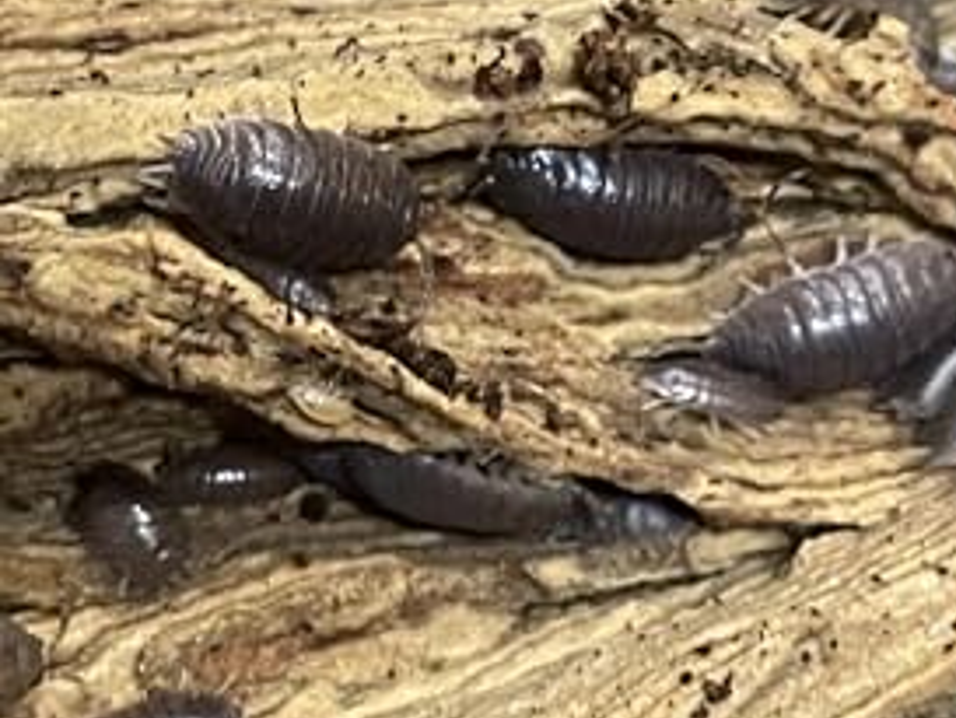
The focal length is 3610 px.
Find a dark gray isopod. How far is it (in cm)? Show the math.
Pixel: (449, 492)
Edge pixels: (306, 460), (579, 516)
Apparent size = √((579 − 306)² + (516 − 460)²) = 279 px
True size ≈ 1.3 cm
Depth = focal length × true size ÷ apparent size = 3610 × 1.3 ÷ 279 = 16.8 cm
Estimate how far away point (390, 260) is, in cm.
16.9
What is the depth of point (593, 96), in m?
0.169
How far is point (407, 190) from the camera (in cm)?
16.6
